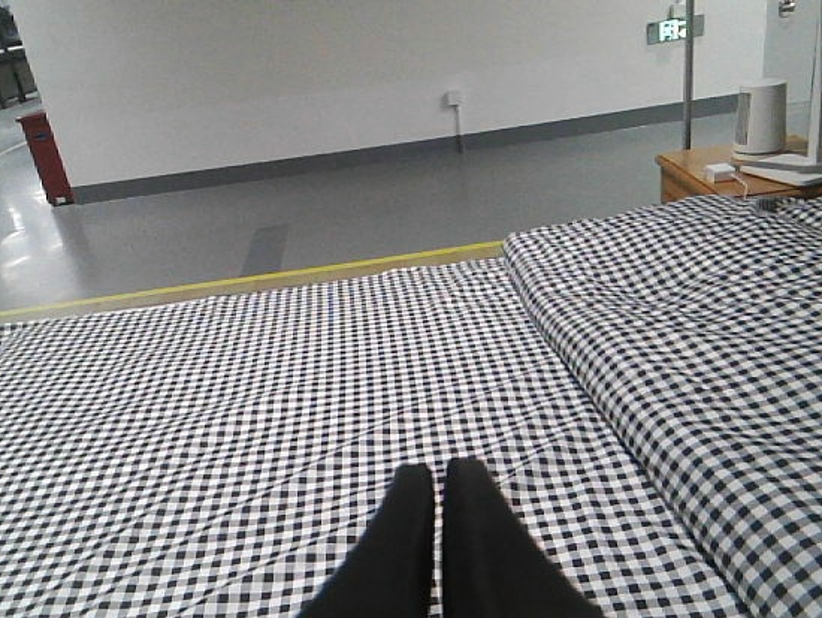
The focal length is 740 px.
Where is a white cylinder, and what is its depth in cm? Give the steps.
Pixel: (762, 98)
Edges: (759, 155), (761, 80)
Apparent span = sqrt((761 - 759)^2 + (155 - 80)^2) = 75 px
Actual span ≈ 18.3 cm
Depth = focal length * actual span / apparent span = 740 * 18.3 / 75 = 180.6 cm
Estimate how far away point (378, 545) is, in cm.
9.0
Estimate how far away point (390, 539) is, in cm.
9.1
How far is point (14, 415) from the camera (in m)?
1.158
